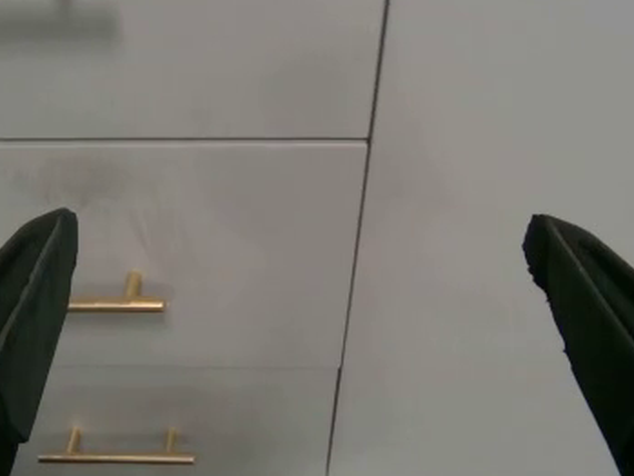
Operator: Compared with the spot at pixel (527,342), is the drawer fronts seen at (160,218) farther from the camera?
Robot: no
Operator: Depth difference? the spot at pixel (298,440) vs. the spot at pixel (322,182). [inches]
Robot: The gap is 9.3 in.
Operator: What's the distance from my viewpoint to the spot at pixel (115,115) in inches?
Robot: It's roughly 12.7 in from the lens.
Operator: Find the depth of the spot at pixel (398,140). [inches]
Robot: 13.9 in, roughly.
